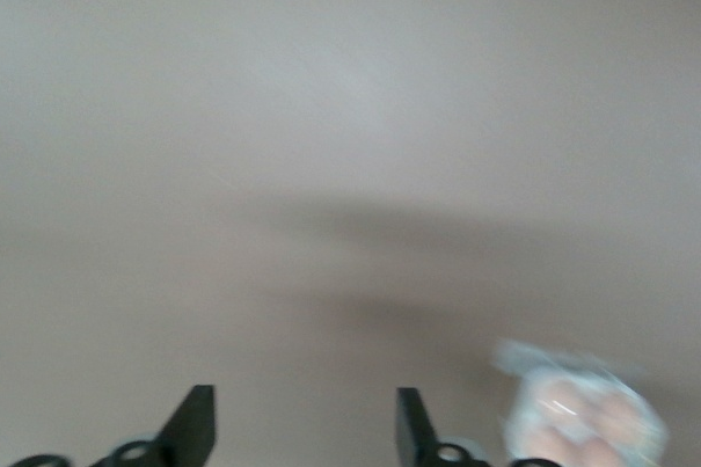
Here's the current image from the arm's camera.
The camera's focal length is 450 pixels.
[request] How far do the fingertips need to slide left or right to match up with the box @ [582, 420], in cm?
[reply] 23.3 cm right
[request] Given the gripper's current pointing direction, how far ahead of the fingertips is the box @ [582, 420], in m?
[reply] 0.226 m
